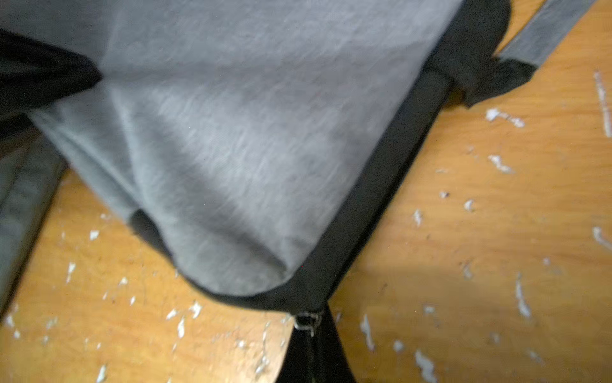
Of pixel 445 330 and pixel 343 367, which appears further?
pixel 445 330

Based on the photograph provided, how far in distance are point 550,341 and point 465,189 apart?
0.06 meters

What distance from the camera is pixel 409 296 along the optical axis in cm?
9.6

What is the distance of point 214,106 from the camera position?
0.257ft

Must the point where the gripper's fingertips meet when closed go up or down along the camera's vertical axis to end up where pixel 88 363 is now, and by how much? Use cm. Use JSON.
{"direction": "down", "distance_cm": 4.7}

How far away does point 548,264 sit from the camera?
8.6 cm

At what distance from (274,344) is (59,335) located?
153 millimetres

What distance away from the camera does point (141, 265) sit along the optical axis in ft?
0.46

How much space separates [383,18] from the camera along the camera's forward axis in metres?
0.09

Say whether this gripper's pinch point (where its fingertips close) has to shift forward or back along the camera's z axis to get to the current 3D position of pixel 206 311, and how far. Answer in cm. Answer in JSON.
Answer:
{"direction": "forward", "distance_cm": 2.3}

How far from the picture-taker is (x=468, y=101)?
10.6cm

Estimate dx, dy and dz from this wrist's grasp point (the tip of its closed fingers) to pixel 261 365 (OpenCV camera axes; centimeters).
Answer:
(-2.1, 2.8, 0.8)

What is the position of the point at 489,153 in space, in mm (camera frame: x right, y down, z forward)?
(89, -17, 103)

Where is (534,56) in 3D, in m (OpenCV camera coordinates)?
(0.114, -0.062, 0.106)

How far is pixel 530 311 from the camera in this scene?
0.08m

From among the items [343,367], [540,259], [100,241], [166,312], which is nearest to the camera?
[343,367]

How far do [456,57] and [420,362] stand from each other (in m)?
0.12

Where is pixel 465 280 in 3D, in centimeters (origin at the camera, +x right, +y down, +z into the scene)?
(6.9, 3.6, 9.2)

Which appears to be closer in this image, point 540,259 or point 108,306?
point 540,259

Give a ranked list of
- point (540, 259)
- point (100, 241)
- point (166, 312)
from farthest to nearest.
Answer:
point (100, 241)
point (166, 312)
point (540, 259)

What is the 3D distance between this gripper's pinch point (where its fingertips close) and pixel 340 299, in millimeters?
18

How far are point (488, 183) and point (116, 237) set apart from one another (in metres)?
0.23

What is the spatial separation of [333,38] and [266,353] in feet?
0.44

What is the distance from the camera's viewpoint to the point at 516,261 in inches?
3.52

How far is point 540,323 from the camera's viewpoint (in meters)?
0.08

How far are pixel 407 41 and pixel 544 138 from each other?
0.08m

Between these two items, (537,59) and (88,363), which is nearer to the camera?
(537,59)
